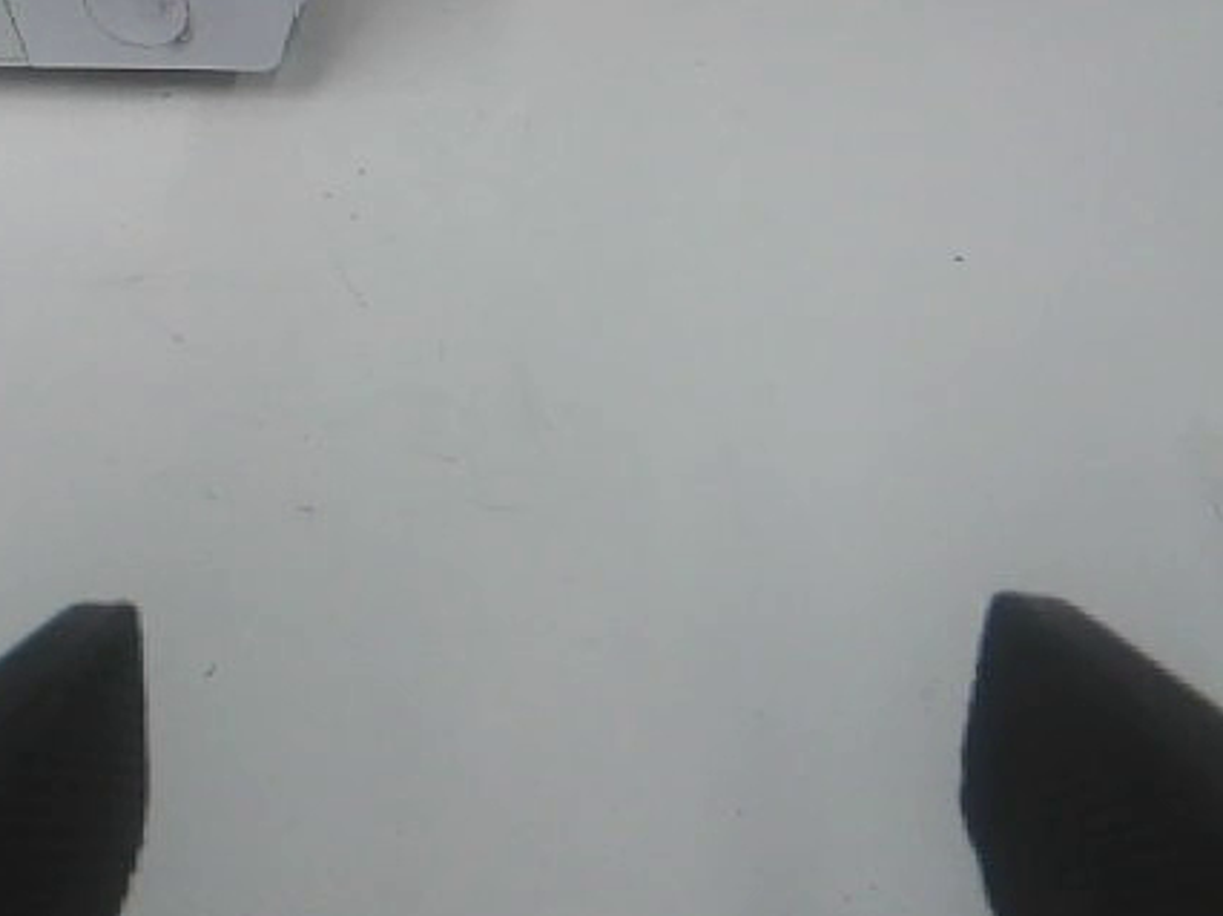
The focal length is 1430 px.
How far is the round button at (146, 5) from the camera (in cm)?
49.6
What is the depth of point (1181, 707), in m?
0.097
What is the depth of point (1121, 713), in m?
0.096
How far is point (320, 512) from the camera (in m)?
0.420
